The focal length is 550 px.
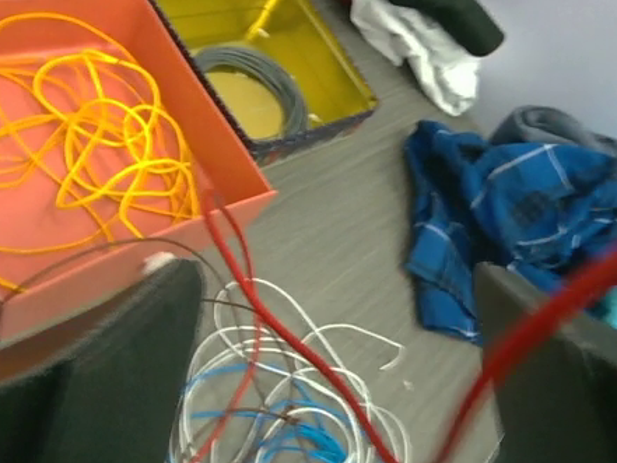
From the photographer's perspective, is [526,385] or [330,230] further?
[330,230]

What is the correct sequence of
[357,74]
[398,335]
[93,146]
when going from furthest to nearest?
[357,74] → [398,335] → [93,146]

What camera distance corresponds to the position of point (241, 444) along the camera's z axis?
1.196ft

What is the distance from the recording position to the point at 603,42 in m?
0.61

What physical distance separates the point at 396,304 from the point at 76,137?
0.29 meters

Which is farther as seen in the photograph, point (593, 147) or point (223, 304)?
point (593, 147)

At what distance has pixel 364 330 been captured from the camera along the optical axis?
0.44 m

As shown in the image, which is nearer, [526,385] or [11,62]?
[526,385]

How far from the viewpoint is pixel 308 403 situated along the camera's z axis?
401 millimetres

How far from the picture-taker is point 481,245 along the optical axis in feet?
1.70

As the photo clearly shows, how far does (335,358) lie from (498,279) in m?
0.32

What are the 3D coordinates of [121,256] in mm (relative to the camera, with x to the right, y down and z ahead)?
(-105, 14, 318)

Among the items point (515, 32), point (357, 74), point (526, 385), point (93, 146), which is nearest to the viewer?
point (526, 385)

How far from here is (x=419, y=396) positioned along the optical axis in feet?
1.50

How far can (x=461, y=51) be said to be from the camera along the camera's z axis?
2.006ft

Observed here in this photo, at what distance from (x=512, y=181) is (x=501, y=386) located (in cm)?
41.8

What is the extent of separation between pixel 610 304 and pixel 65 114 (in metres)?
0.50

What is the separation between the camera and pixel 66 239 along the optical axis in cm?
36.9

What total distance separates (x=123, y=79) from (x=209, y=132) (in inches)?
3.44

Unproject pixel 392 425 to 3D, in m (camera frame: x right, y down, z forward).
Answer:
(0.066, 0.152, 0.430)

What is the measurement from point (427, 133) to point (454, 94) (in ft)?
0.41

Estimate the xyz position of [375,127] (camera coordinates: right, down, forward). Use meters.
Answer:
(0.073, -0.112, 0.591)

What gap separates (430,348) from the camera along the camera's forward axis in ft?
1.59
